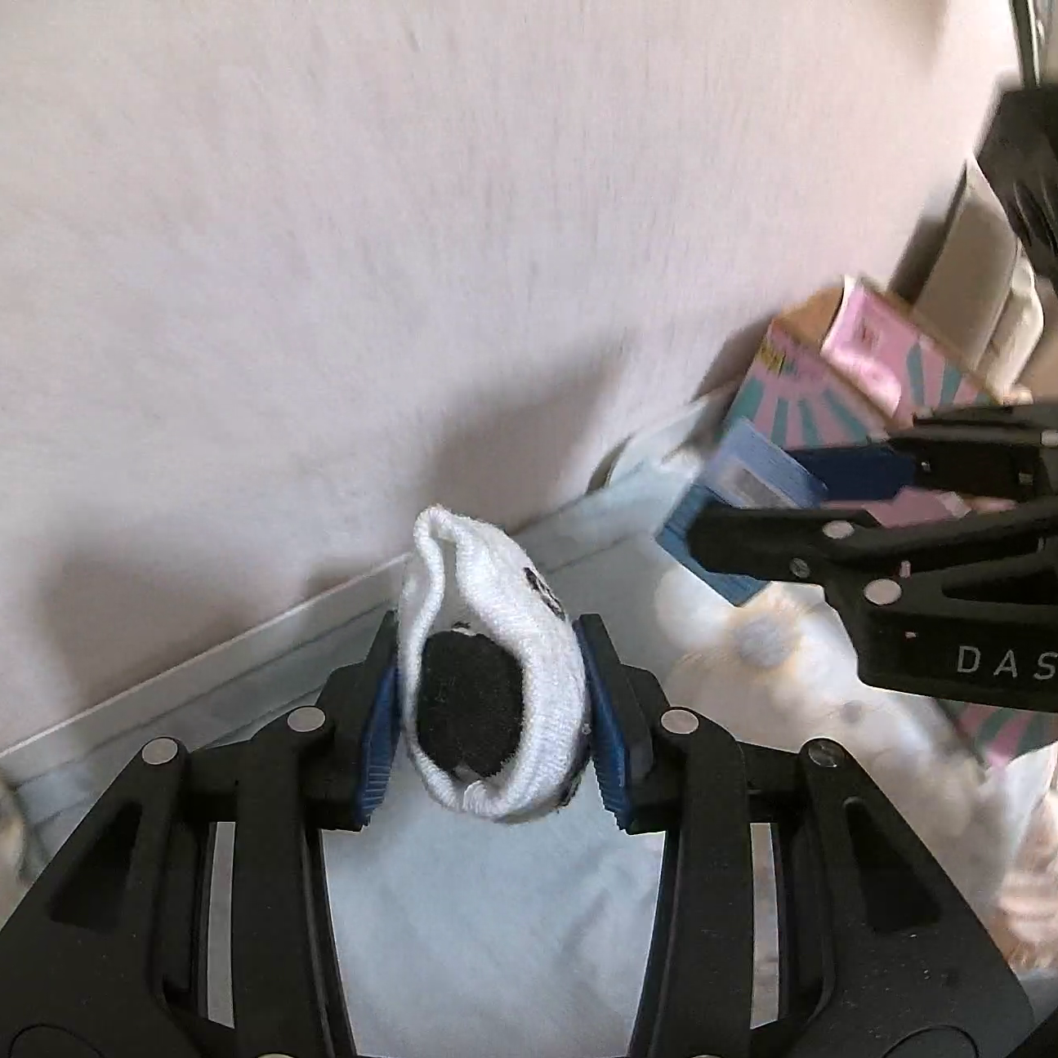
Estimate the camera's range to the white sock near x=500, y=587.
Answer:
9.7 centimetres
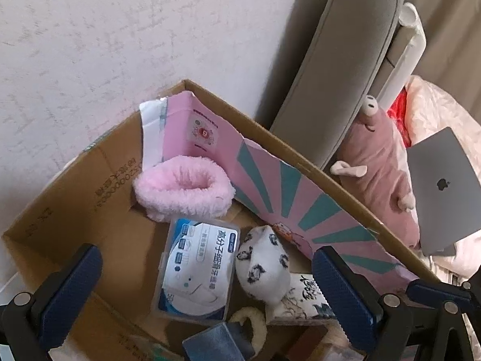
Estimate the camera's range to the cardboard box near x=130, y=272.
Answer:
19.2 centimetres
